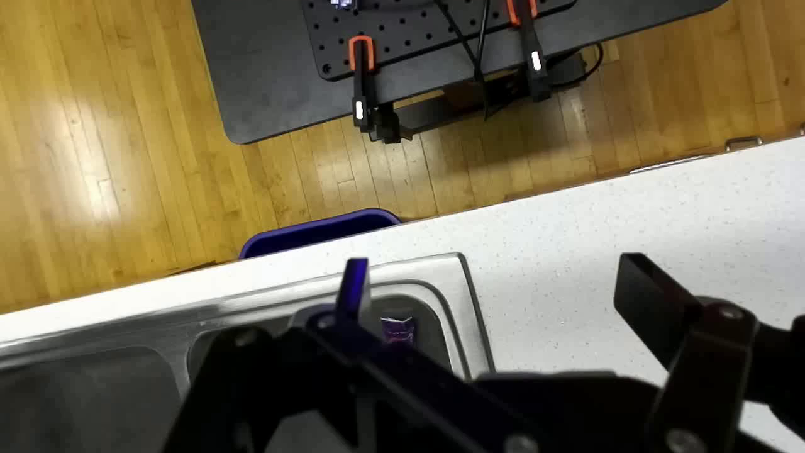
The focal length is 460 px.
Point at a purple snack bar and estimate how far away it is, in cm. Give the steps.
Location: (398, 328)
Opposite edges: (383, 331), (414, 331)
Span in the image = 414 - 383 = 31 px
True span ≈ 4.7 cm
Depth = focal length * true span / span in the image = 460 * 4.7 / 31 = 69.7 cm
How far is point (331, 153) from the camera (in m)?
1.451
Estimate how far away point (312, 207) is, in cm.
148.5
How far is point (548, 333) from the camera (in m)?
0.512
